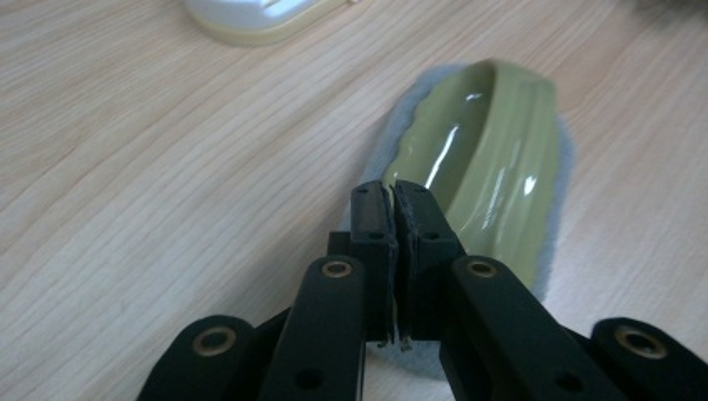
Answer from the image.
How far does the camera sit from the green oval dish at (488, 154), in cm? 13.0 cm.
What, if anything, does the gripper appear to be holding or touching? Apparently the rim of the green dish.
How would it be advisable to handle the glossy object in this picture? Gently, with a light but secure grip.
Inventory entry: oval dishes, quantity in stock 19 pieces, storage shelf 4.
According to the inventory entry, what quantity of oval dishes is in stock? 19 pieces
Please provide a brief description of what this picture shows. A black two-jawed gripper is positioned at a glossy green oval dish resting on a grey-blue pad on a light wood-grain surface, with part of a white object with a cream rim visible at the top.
